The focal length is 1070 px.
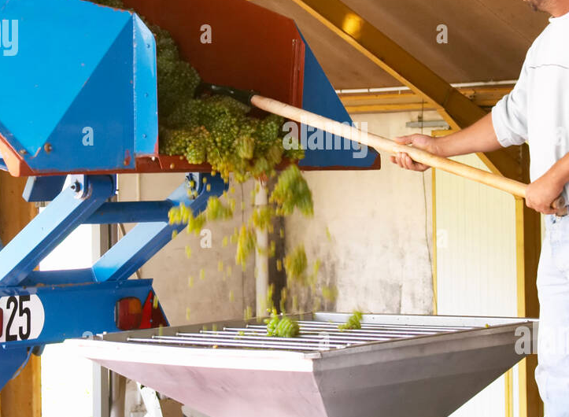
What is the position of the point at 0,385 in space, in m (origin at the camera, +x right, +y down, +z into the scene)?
(-1.02, 0.64, 3.91)

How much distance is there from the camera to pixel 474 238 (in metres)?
13.1

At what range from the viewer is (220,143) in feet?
12.4

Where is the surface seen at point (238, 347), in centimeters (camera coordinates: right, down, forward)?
(-15, 46, 356)

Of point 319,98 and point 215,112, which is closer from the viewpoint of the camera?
point 215,112

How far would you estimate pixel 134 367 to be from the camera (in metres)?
3.37

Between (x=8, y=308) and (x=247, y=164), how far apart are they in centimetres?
99

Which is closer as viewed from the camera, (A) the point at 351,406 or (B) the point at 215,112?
(A) the point at 351,406

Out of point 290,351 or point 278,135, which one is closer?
point 290,351

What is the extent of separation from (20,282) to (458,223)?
9.78 meters

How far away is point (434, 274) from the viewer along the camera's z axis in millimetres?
13573

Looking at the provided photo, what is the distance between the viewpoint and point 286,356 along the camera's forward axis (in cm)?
288

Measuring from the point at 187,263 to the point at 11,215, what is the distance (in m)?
8.66

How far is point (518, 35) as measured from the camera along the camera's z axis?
1063cm

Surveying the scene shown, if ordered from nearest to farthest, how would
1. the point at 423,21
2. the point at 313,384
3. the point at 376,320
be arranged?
the point at 313,384 < the point at 376,320 < the point at 423,21

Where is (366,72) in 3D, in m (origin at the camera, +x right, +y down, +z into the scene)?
(0.99, -1.64, 12.89)

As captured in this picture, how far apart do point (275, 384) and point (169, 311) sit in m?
11.0

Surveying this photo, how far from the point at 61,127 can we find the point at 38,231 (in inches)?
27.0

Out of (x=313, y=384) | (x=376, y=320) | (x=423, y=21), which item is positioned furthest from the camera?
(x=423, y=21)

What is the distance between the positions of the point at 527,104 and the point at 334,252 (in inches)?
464

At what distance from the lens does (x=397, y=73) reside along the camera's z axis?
35.8ft

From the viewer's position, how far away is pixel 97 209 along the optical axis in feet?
12.7

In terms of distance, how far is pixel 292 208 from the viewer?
3.94 meters
